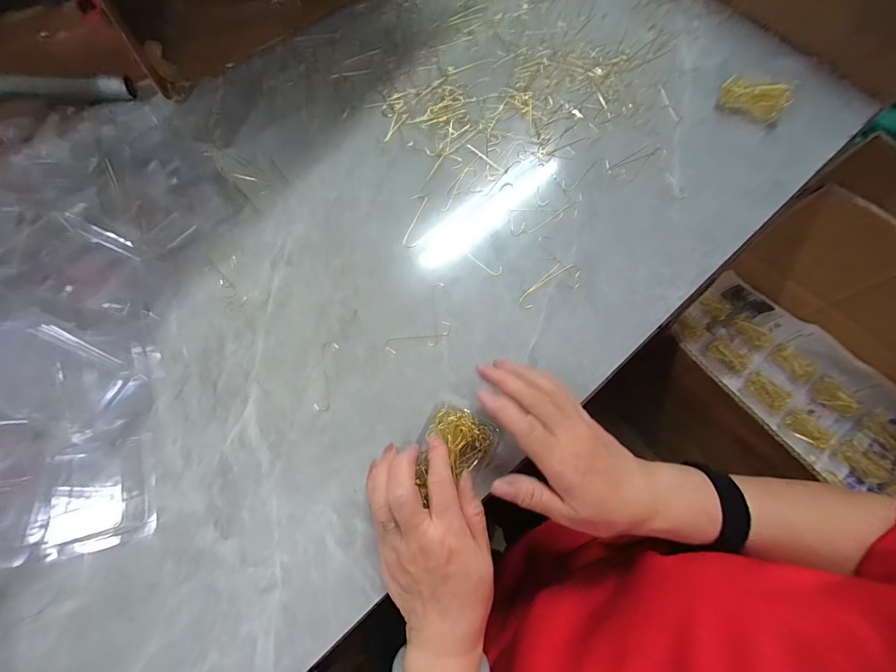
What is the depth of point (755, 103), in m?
0.427
